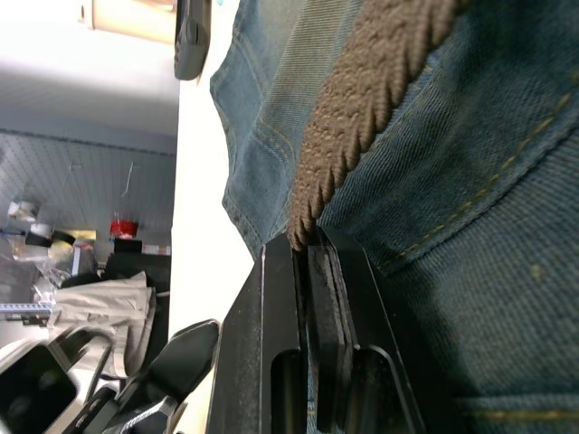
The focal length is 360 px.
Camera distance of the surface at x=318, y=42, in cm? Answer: 15.9 cm.
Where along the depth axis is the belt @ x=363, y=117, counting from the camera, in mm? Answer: 64 mm.
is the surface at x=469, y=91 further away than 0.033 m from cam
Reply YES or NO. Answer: YES.
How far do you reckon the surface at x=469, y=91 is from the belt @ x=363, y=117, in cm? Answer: 3.4 cm.
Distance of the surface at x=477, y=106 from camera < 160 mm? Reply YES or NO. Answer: YES.
